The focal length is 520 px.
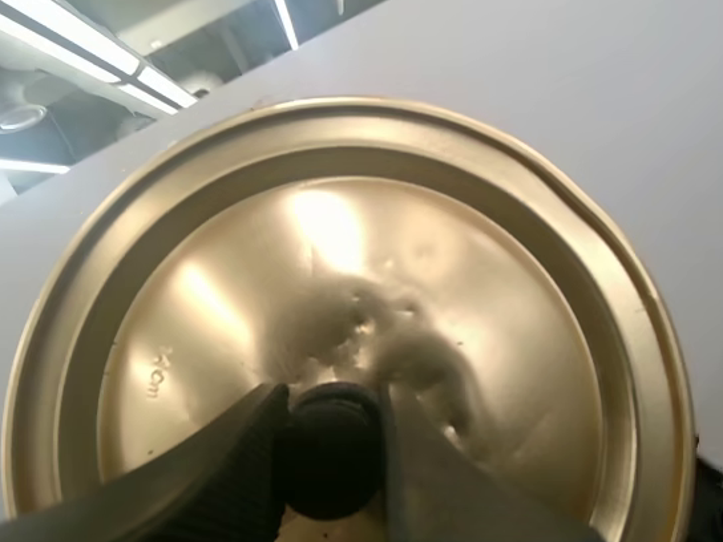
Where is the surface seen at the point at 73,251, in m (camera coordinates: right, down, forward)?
(-0.077, -0.005, 0.141)

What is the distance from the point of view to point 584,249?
0.420ft

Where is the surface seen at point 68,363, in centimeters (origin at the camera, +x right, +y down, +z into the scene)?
(-7.8, 2.5, 14.0)

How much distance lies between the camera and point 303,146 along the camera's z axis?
13.9cm

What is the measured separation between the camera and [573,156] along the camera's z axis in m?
0.481

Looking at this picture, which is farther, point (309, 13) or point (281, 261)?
point (309, 13)

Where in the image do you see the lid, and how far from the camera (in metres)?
(487, 332), 0.138 metres

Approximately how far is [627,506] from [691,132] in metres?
0.478

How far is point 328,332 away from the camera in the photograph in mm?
142

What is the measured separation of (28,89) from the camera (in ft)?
9.288

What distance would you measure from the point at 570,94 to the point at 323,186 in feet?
1.353

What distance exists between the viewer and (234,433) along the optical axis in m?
0.097

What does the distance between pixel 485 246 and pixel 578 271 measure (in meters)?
0.025

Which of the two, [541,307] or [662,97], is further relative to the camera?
[662,97]

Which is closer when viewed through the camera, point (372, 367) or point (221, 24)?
point (372, 367)

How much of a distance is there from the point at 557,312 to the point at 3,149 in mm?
3443

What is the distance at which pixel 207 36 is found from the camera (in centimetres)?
297.0

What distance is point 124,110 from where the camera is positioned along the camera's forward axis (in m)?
2.879
